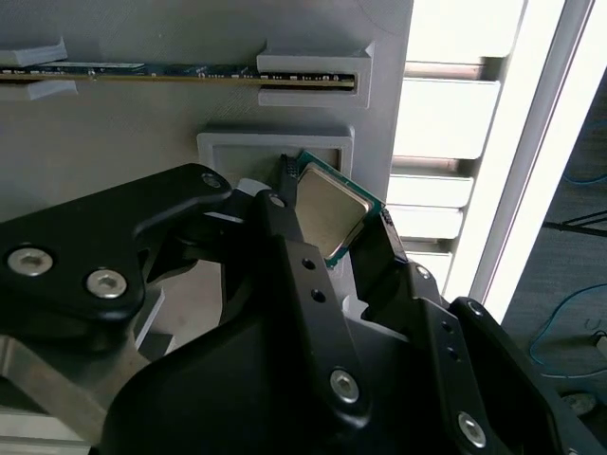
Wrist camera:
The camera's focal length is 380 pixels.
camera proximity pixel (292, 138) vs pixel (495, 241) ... pixel (292, 138)
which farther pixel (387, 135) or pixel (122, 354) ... pixel (387, 135)
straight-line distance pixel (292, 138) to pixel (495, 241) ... 10.7 cm
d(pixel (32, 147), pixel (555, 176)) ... 21.6 cm
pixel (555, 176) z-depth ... 15.2 cm
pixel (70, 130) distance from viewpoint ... 15.0 cm
